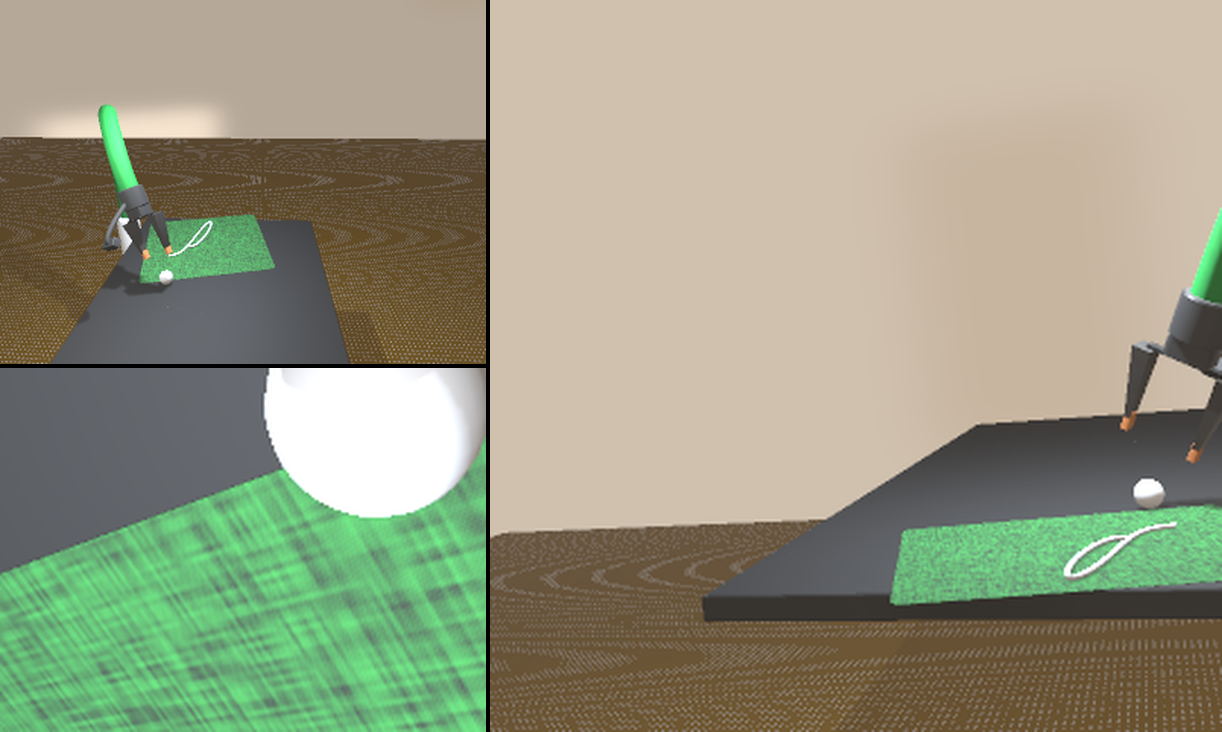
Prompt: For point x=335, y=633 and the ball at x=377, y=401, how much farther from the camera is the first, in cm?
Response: 8.9 cm

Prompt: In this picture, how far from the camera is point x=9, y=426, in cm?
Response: 28.2 cm

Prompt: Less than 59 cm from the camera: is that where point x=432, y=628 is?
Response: yes

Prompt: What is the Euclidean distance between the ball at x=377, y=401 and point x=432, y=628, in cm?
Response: 8.4 cm

